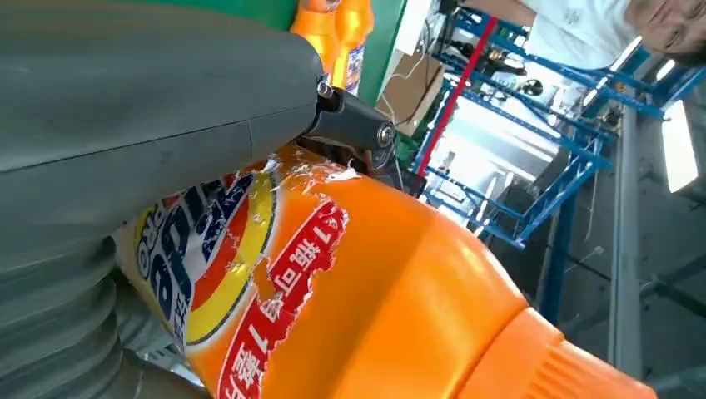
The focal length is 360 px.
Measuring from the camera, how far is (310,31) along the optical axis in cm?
45.0

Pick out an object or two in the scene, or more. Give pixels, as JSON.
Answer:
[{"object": "bottle", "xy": [374, 283]}]

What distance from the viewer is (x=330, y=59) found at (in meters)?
0.508

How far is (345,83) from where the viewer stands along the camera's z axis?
1.972ft
